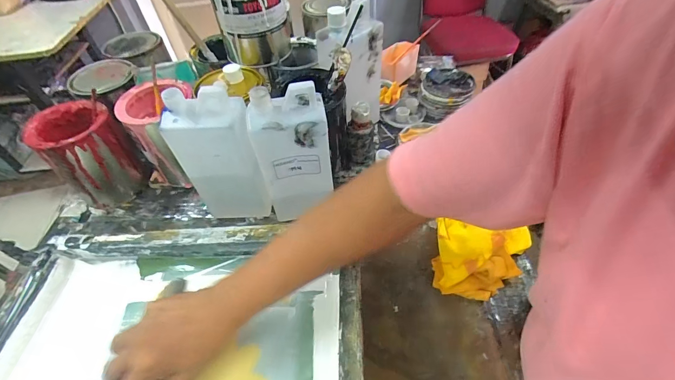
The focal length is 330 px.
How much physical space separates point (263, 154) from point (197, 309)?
0.190 meters

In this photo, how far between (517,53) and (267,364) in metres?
1.915

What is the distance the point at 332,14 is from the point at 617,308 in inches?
17.65

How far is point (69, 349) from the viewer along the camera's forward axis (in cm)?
43.7

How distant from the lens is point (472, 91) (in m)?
0.656

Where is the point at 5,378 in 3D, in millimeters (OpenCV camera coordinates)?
(-419, 238, 422)

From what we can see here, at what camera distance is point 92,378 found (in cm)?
40.8

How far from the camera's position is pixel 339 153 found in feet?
1.789

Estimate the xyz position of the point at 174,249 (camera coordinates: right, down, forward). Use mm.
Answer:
(-232, 84, 472)

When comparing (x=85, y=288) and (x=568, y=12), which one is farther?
(x=568, y=12)

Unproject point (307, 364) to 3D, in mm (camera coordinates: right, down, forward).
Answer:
(-36, 205, 392)

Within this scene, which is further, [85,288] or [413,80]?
[413,80]

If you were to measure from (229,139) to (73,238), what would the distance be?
29.1 centimetres

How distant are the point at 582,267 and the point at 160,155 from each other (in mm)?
536

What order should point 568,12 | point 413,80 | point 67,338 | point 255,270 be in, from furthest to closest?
point 568,12 > point 413,80 > point 67,338 > point 255,270

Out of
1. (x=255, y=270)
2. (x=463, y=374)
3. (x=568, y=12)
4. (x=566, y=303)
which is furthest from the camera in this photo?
(x=568, y=12)

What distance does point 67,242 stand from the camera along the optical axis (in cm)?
47.9

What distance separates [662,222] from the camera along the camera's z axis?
184 mm

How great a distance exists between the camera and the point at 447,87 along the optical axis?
0.665 meters

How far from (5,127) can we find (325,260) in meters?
2.012

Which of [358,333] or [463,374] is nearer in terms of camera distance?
[358,333]

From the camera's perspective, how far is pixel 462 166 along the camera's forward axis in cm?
28.8

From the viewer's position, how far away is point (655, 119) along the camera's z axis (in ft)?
0.576
